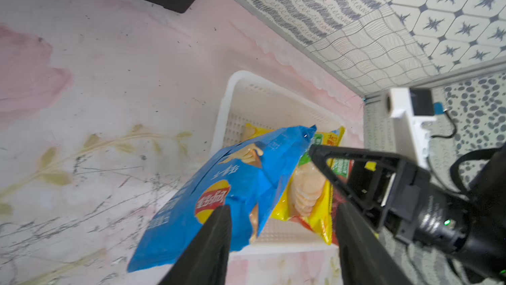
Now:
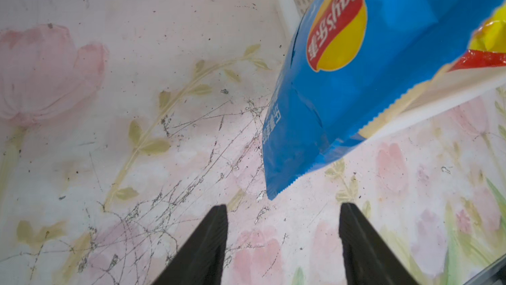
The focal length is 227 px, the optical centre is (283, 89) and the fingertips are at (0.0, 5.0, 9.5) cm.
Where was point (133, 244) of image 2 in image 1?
out of view
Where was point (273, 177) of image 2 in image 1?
[139, 256]
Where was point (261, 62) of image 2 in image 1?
[184, 147]
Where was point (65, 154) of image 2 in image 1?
out of view
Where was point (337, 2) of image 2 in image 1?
[217, 194]
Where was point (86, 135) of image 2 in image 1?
[4, 140]
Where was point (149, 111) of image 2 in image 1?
[72, 145]
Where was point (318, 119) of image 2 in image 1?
[183, 241]
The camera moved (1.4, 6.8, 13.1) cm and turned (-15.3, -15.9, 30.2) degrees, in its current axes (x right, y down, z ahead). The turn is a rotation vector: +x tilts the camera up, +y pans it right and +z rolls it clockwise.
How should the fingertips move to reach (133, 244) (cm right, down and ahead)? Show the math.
In image 1: out of view, so can't triangulate
Depth by eye ≈ 22.7 cm
Right of the camera ≈ -15.0 cm
Down from the camera ≈ 14.6 cm
From the fingertips = (right, down, depth) - fingertips = (-15.0, 14.6, 22.7) - (0.0, 5.0, 9.5) = (-15.0, 9.6, 13.2) cm
Would the fingertips close on that exact spot? no
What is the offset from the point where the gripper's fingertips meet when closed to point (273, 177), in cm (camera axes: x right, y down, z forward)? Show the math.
In image 1: (139, 256)
Lens distortion: small, but non-square pixels can throw off triangulation
Depth by eye ≈ 16.2 cm
Right of the camera ≈ -0.7 cm
Down from the camera ≈ 5.9 cm
From the fingertips = (right, down, depth) - fingertips = (-0.7, 5.9, 16.2) - (0.0, 5.0, 9.5) = (-0.7, 0.9, 6.7) cm
Would the fingertips close on that exact spot? no
